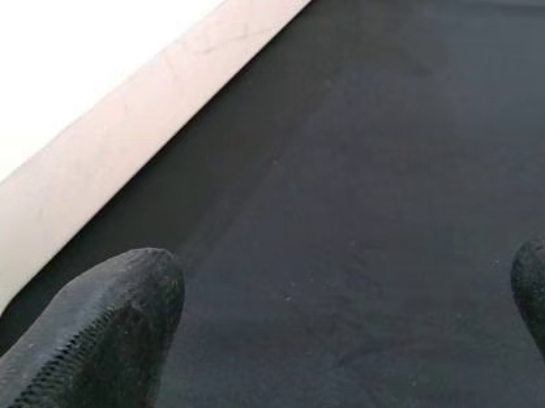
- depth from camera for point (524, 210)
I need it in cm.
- Maybe 21.1 cm.
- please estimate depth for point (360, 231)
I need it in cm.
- It's about 20.8 cm away.
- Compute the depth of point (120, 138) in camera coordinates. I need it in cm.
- Maybe 18.9 cm.
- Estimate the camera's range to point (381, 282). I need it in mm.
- Looks like 192 mm.
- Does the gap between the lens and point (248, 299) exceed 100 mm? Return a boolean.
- True
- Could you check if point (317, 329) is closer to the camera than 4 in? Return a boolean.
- False
